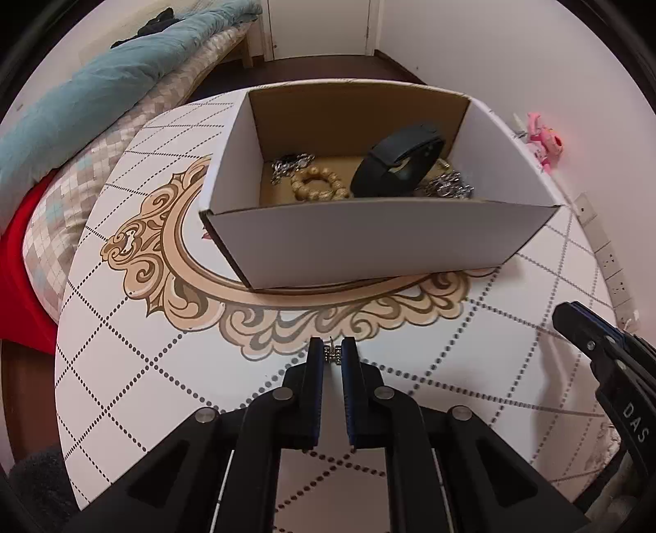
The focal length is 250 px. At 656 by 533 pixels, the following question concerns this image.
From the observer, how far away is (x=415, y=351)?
130mm

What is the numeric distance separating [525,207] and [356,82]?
13.3 centimetres

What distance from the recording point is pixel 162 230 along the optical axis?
164 millimetres

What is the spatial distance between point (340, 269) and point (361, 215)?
45mm

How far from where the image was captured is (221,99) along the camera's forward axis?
264 millimetres

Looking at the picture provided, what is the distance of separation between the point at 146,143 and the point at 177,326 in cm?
26.7

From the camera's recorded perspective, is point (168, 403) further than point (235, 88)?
No

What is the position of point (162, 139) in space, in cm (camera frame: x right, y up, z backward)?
(-20.8, 17.3, -22.6)

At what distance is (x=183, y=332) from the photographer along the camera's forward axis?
0.132 meters

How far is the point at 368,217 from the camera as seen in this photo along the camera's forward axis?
9.3 centimetres

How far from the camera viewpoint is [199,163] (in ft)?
0.649

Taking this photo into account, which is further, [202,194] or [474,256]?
[474,256]

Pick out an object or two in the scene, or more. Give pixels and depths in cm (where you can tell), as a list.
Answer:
- blue quilt [103, 94]
- small sparkly silver earring [332, 354]: 13.0 cm
- gold bead bracelet [320, 187]
- black wristband [400, 164]
- white cardboard box [381, 246]: 11.4 cm

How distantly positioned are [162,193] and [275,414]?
21.4cm

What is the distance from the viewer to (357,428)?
0.203 feet

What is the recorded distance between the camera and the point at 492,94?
648 millimetres

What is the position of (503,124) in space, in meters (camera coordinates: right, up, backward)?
(0.124, 0.110, -0.122)

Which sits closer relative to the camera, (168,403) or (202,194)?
(202,194)
